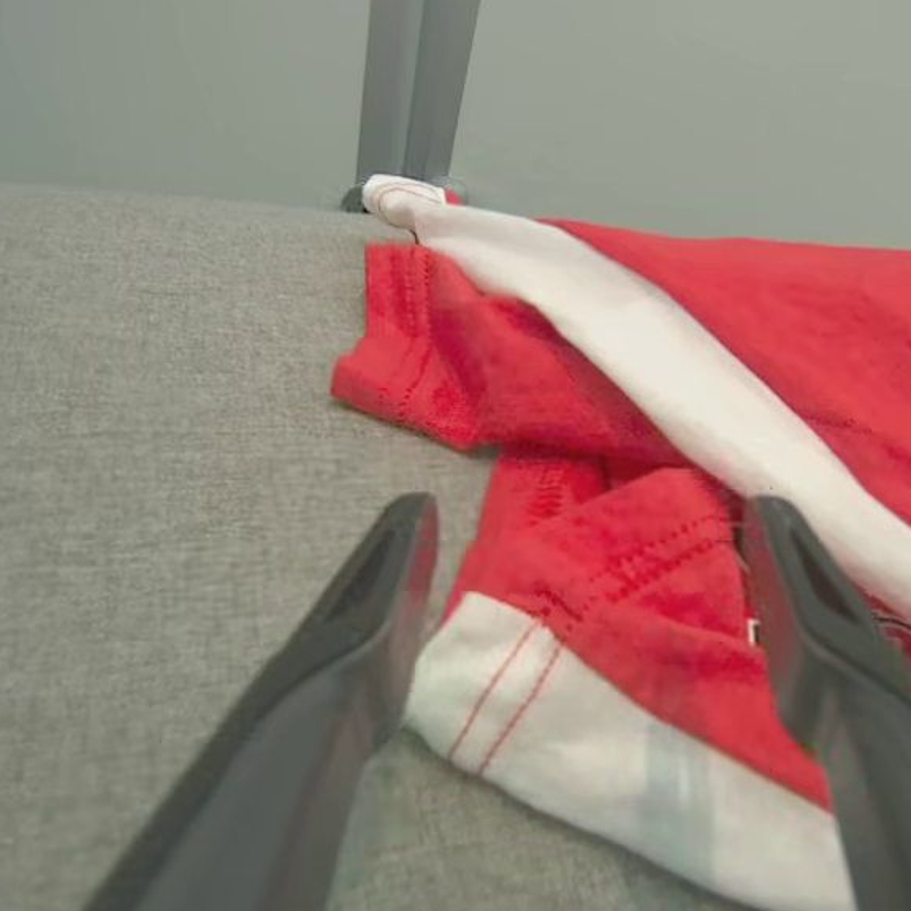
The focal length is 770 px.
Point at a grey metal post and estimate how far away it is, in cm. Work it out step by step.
Position in the image: (417, 57)
Endpoints: (366, 50), (468, 61)
Apparent size = √((468 - 366)² + (61 - 50)²) = 103 px
Physical size ≈ 6.9 cm
Distance = focal length · physical size / apparent size = 770 · 6.9 / 103 = 51.6 cm
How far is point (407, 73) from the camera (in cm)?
50.9
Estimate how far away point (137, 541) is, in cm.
13.7
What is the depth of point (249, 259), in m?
0.23
